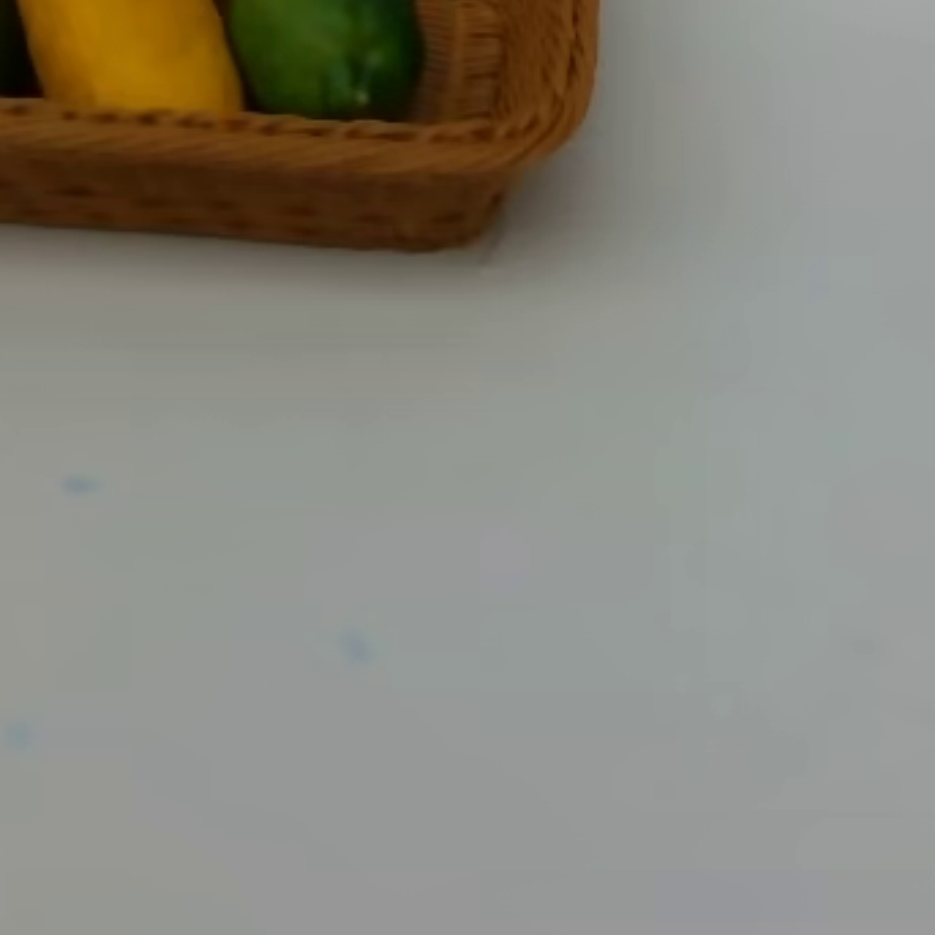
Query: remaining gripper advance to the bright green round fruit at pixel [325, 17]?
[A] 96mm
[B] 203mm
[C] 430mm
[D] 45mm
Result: C
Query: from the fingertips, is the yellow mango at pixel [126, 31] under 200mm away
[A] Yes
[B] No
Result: B
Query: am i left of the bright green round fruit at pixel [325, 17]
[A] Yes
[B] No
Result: B
